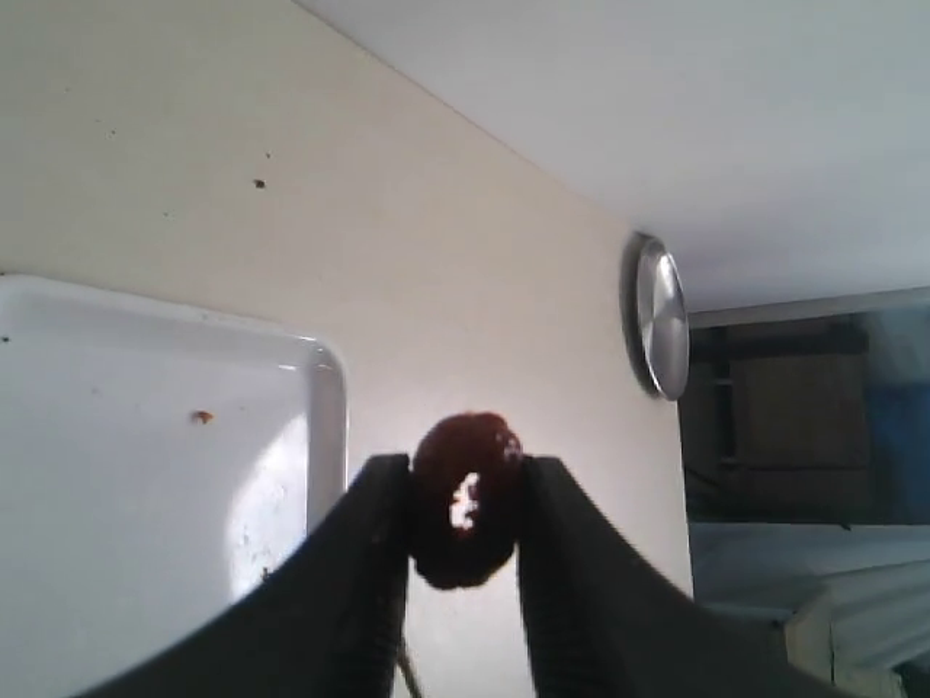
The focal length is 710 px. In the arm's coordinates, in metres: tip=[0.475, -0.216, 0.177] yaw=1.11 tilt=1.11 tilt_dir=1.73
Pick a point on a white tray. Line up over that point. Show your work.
White tray: pixel (147, 515)
Where the gripper would land: left of the image
Gap right in the image ~ 0.076 m
Gap up in the image ~ -0.015 m
Image right, in the arm's axes = (cos(yaw), sin(yaw)) = (cos(1.11), sin(1.11)) = (0.445, 0.896)
Image up, in the arm's axes = (-sin(yaw), cos(yaw)) = (-0.896, 0.445)
Move = gap right * image right + gap up * image up = 0.076 * (0.445, 0.896) + (-0.015) * (-0.896, 0.445) = (0.047, 0.061) m
New position = tip + move = (0.475, -0.216) + (0.047, 0.061) = (0.522, -0.155) m
Distance to move = sqrt(0.047**2 + 0.061**2) = 0.077 m
Lined up before the move (within 0.02 m)? 0.077 >= 0.02, so no
